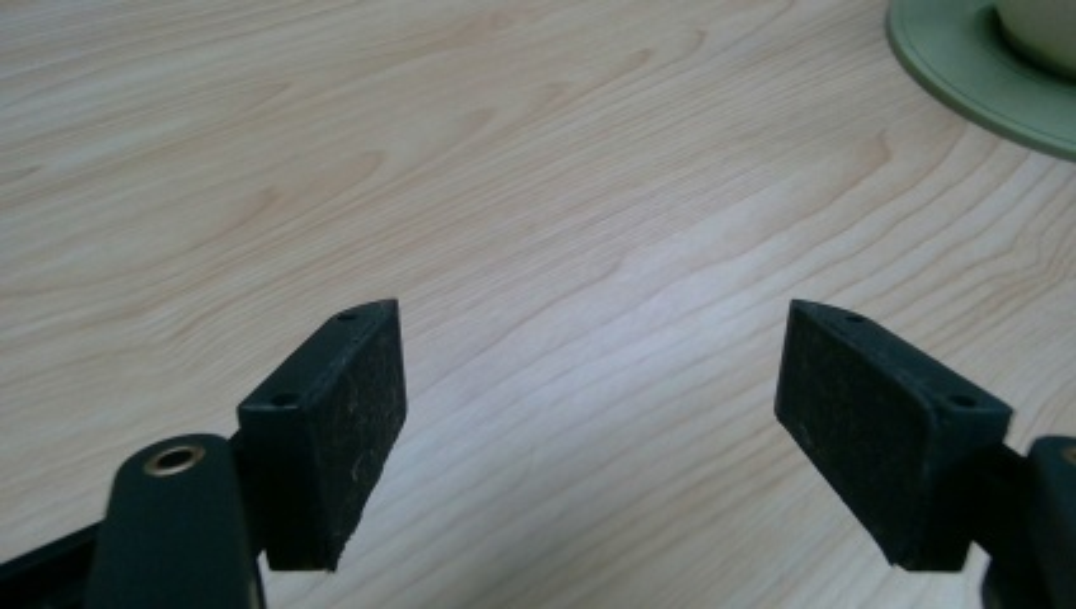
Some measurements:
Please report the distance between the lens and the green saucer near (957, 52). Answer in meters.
~0.250 m
